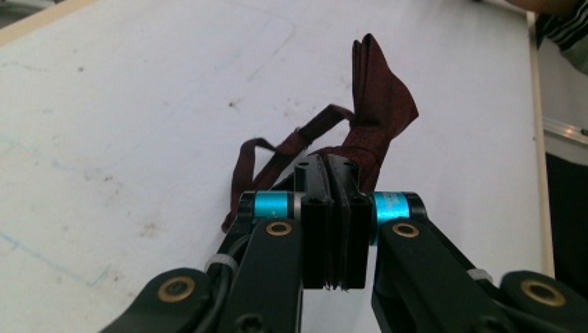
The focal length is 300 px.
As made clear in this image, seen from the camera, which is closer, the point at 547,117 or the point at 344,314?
the point at 344,314

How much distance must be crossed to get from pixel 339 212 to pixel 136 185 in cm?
18.5

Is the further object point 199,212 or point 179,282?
point 199,212

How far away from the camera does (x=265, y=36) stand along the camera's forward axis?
343mm

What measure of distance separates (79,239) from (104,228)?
0.049 feet

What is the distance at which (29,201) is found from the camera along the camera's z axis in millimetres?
204

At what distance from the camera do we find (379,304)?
7.6cm

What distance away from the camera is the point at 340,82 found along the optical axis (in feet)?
0.988

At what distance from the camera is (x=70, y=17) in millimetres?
341

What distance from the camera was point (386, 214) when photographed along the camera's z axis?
82 millimetres

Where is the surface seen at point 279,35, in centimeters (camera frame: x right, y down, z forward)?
(-1.7, -15.1, 34.6)

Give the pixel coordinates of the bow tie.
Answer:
(377,114)

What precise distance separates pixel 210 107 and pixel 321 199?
212 mm

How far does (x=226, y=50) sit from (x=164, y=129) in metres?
0.124

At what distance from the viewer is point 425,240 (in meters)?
0.068

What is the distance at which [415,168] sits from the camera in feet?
0.794

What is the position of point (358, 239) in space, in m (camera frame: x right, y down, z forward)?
(0.017, 0.020, 0.081)
